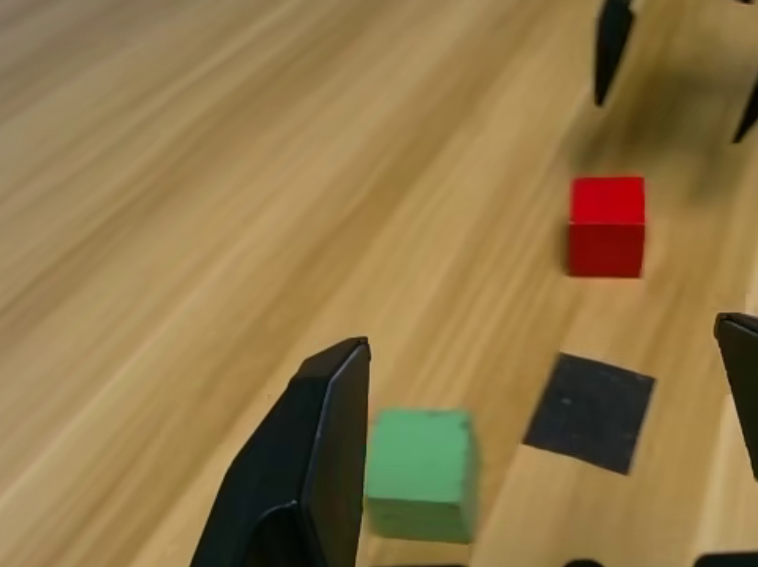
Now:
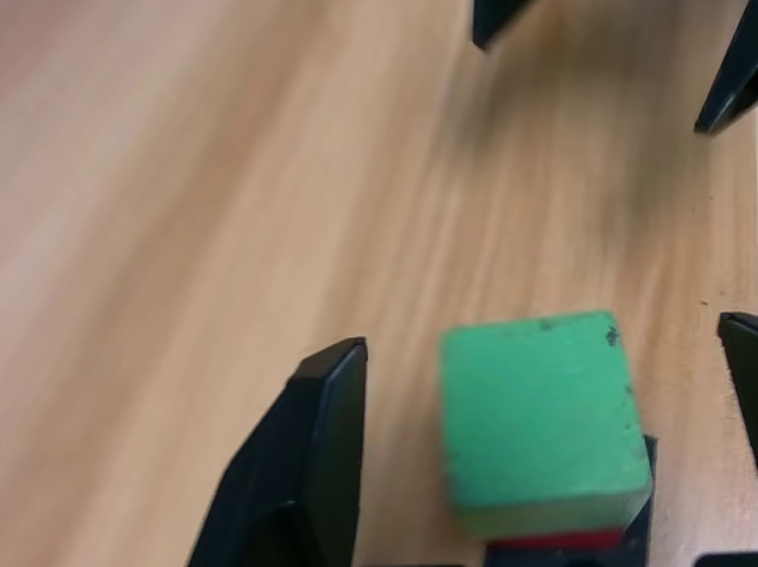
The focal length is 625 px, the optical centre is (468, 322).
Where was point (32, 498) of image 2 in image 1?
[243, 363]
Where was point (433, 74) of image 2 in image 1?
[541, 151]
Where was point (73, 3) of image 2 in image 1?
[307, 88]
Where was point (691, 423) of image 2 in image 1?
[682, 375]
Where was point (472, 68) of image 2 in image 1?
[570, 149]
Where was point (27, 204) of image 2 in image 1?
[261, 201]
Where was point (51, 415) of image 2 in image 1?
[260, 320]
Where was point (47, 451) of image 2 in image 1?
[256, 339]
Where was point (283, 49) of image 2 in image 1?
[441, 126]
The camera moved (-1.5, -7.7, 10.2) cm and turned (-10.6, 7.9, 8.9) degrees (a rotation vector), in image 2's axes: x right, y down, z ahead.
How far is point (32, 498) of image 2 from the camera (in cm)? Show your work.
In image 1: (243, 363)
Lens distortion: small
With the camera's turn undone = (243, 363) rotated by (10.6, -7.9, -8.9) degrees = (141, 290)
Disparity in y = 290 - 498 = -208 px
Pixels from centre = 290 - 322 = -32 px
Depth = (focal length * move down - pixels from centre * move ahead) / disparity = (625 * (-7.7) - (-32) * 10.2) / (-208) = (-4812.5 - (-326.4)) / (-208) = -4486.1 / (-208) = 21.6 cm
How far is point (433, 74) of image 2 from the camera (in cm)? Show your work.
In image 1: (541, 151)
Lens distortion: small
With the camera's turn undone = (541, 151) rotated by (10.6, -7.9, -8.9) degrees = (418, 16)
Disparity in y = 16 - 74 = -58 px
Pixels from centre = 16 - 322 = -306 px
Depth = (focal length * move down - pixels from centre * move ahead) / disparity = (625 * (-7.7) - (-306) * 10.2) / (-58) = (-4812.5 - (-3121.2)) / (-58) = -1691.3 / (-58) = 29.2 cm
